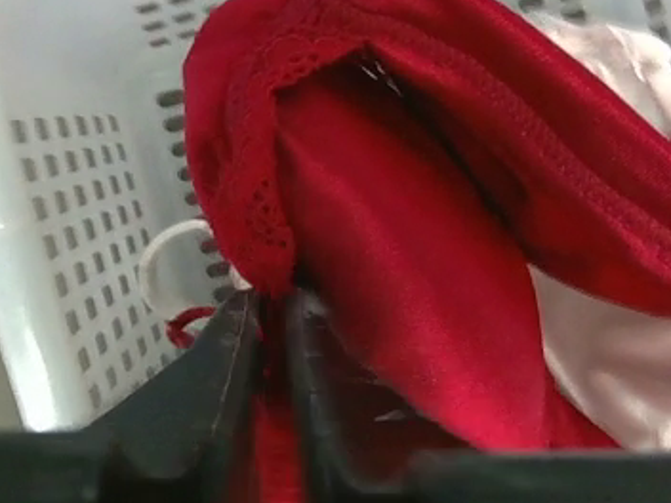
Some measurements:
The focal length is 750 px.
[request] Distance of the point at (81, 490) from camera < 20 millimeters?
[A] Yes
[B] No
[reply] [B] No
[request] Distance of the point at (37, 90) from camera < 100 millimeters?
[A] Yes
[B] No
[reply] [B] No
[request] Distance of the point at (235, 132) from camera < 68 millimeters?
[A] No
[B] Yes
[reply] [A] No
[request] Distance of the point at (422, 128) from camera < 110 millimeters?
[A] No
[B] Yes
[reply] [A] No
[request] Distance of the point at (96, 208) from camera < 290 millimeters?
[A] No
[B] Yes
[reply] [B] Yes
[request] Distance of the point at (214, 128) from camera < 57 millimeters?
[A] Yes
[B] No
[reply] [B] No
